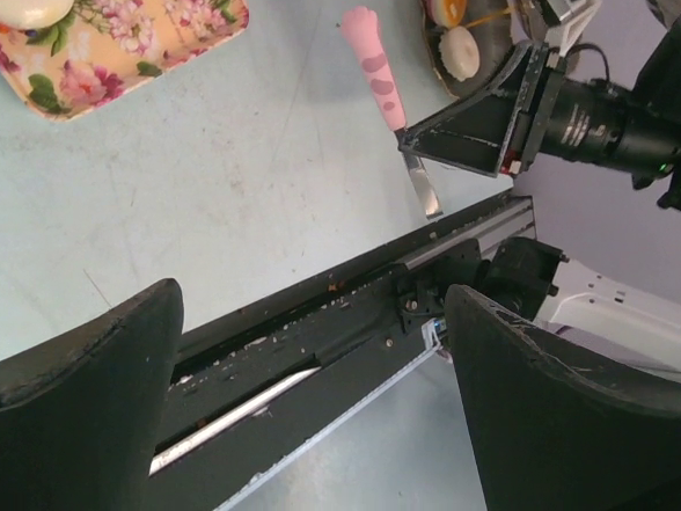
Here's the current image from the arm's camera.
If a tool sits on the left side of the white donut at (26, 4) in the camera's view and pushes it sideways, will the white donut move away from the gripper?

no

Would someone who claims the white donut lies right of the image centre be mistaken?

yes

